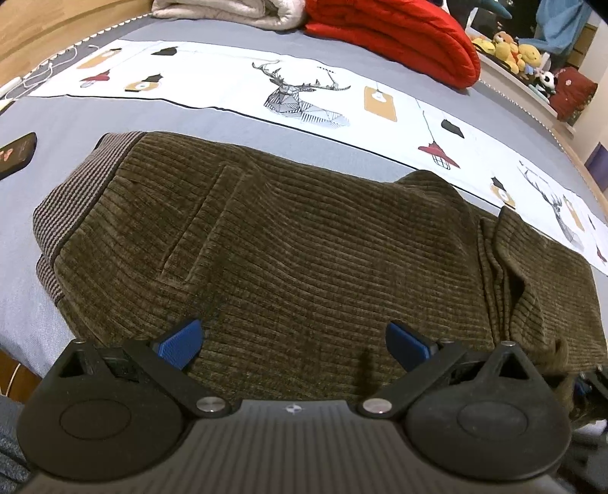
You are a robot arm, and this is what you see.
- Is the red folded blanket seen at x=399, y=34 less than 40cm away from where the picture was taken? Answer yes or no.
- no
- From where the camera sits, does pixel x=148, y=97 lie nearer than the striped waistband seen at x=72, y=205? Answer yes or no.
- no
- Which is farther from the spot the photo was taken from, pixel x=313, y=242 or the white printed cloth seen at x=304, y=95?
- The white printed cloth seen at x=304, y=95 is further away.
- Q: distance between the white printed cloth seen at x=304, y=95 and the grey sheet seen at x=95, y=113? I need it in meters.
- Approximately 0.323m.
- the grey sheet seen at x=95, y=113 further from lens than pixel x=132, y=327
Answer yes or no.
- yes
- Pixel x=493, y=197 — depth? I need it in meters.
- It's about 0.364m away.
